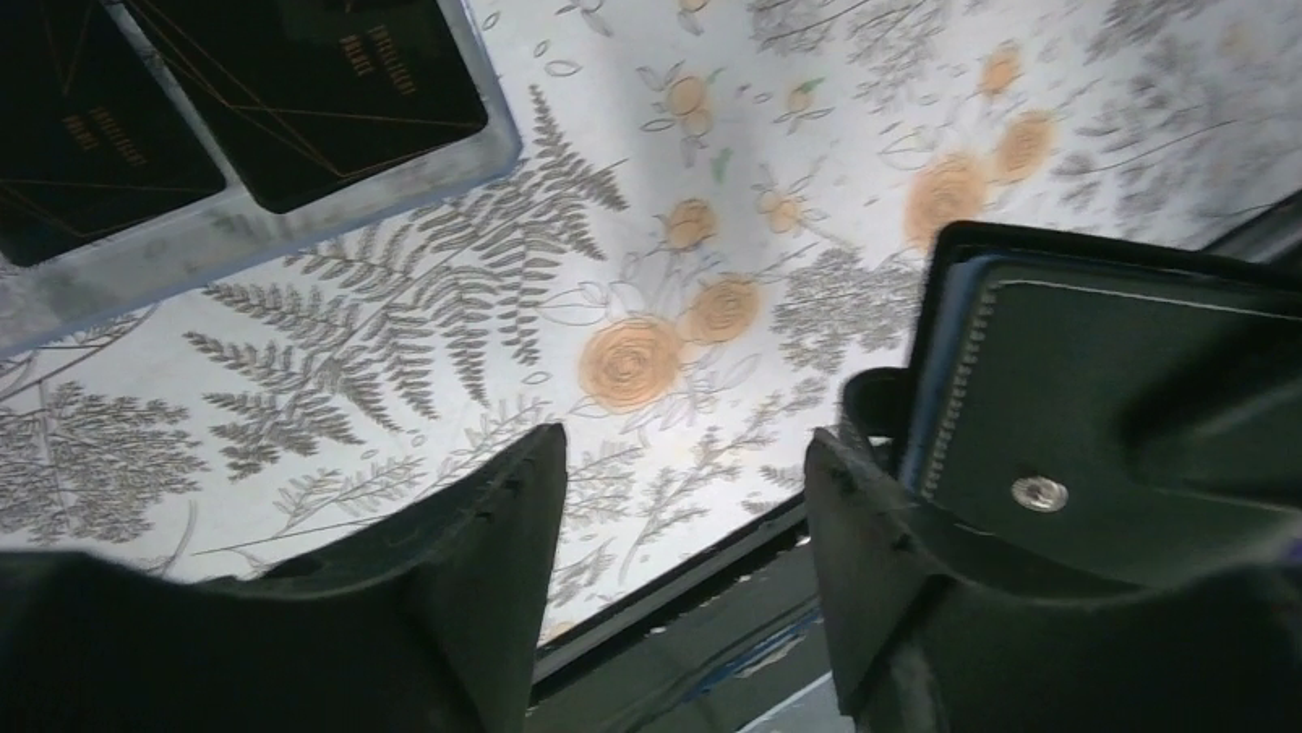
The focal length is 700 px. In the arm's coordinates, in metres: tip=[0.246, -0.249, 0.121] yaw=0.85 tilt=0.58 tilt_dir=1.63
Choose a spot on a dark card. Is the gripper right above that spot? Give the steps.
Dark card: pixel (302, 39)
Spot straight below the gripper: (551, 272)
Error right in the image ≈ -0.057 m
Error up in the image ≈ 0.077 m
Image right, in the arm's axes = (cos(yaw), sin(yaw)) = (cos(0.85), sin(0.85)) = (0.660, 0.751)
Image up, in the arm's axes = (-sin(yaw), cos(yaw)) = (-0.751, 0.660)
Move = error right * image right + error up * image up = -0.057 * (0.660, 0.751) + 0.077 * (-0.751, 0.660) = (-0.095, 0.008) m
Target = tip + move = (0.246, -0.249) + (-0.095, 0.008) = (0.151, -0.241) m
Distance to move = sqrt((-0.095)^2 + 0.008^2) = 0.095 m
Lined up (within 0.02 m)? 0.095 >= 0.02, so no
